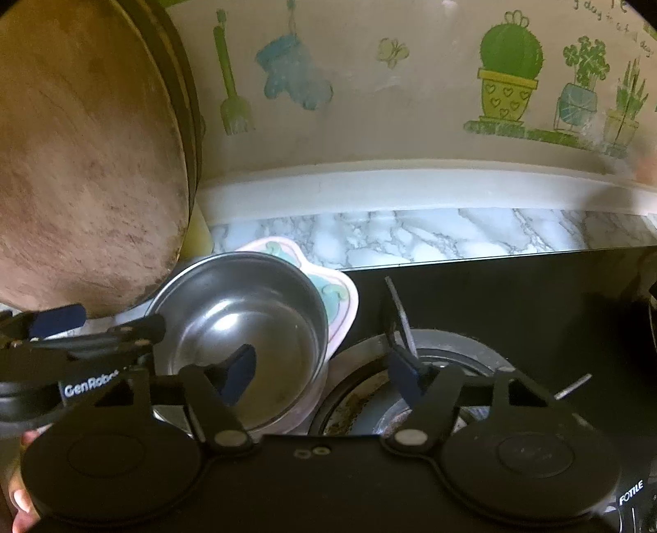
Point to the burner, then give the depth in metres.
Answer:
(370, 408), 0.171 metres

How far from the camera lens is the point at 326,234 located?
32.8 centimetres

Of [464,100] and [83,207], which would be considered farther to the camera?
[464,100]

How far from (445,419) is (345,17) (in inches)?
11.00

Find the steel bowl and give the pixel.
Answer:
(242, 331)

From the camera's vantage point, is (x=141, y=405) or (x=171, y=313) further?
(x=171, y=313)

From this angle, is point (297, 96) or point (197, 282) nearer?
point (197, 282)

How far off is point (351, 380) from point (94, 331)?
11.17 inches

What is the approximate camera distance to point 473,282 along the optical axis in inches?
10.49

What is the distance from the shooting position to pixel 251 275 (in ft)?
0.625

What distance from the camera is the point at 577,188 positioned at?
30.9 centimetres

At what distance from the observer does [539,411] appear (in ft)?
0.185

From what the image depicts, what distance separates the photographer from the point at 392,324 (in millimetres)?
207

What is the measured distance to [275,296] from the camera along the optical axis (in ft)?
0.631

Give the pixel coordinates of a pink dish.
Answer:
(328,287)

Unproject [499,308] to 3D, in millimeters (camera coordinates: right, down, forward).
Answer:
(163, 27, 246)

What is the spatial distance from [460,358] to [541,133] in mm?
282

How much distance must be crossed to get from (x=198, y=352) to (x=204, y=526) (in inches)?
6.74

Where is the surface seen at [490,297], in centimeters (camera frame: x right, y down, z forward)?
(15.7, 1.8, 25.5)

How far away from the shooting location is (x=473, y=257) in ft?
0.963
